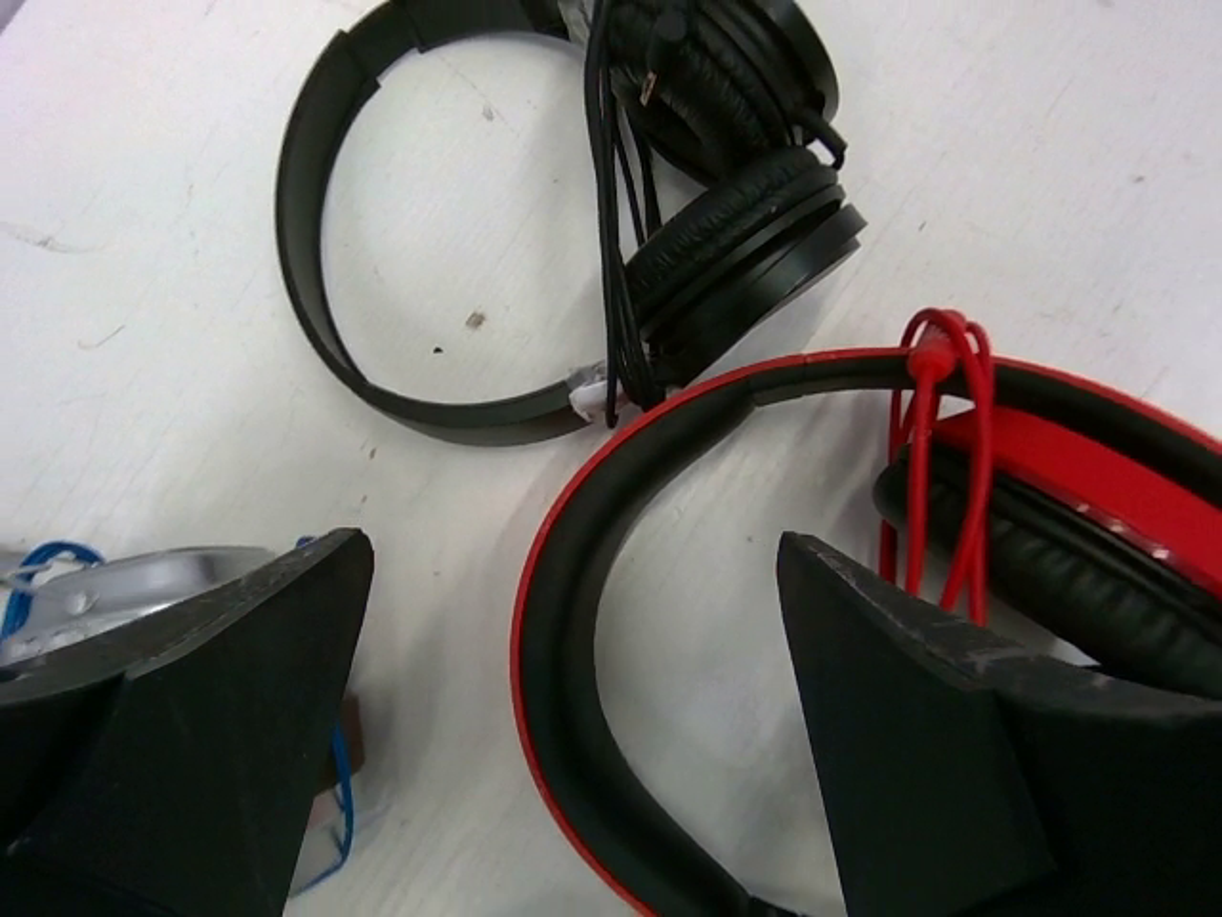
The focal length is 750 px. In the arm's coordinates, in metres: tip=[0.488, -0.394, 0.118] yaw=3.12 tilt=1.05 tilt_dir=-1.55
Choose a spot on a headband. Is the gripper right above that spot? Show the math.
Headband: pixel (573, 650)
Spot straight below the gripper: (596, 561)
Gap right in the image ≈ -0.007 m
Gap up in the image ≈ -0.025 m
Image right, in the arm's axes = (cos(yaw), sin(yaw)) = (cos(3.12), sin(3.12)) = (-1.000, 0.022)
Image up, in the arm's axes = (-sin(yaw), cos(yaw)) = (-0.022, -1.000)
Move = gap right × image right + gap up × image up = -0.007 × (-1.000, 0.022) + (-0.025) × (-0.022, -1.000) = (0.008, 0.025) m
New position = tip + move = (0.488, -0.394) + (0.008, 0.025) = (0.496, -0.369) m
Distance to move = √(0.008² + 0.025²) = 0.026 m
Lined up (within 0.02 m)? 0.026 ≥ 0.02, so no
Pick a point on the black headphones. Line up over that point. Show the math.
Black headphones: pixel (745, 230)
Spot straight below the gripper: (596, 561)
Gap right in the image ≈ 0.039 m
Gap up in the image ≈ 0.078 m
Image right, in the arm's axes = (cos(yaw), sin(yaw)) = (cos(3.12), sin(3.12)) = (-1.000, 0.022)
Image up, in the arm's axes = (-sin(yaw), cos(yaw)) = (-0.022, -1.000)
Move = gap right × image right + gap up × image up = 0.039 × (-1.000, 0.022) + 0.078 × (-0.022, -1.000) = (-0.041, -0.077) m
New position = tip + move = (0.488, -0.394) + (-0.041, -0.077) = (0.447, -0.471) m
Distance to move = √((-0.041)² + (-0.077)²) = 0.087 m
Lined up before the move (within 0.02 m)? 0.087 ≥ 0.02, so no
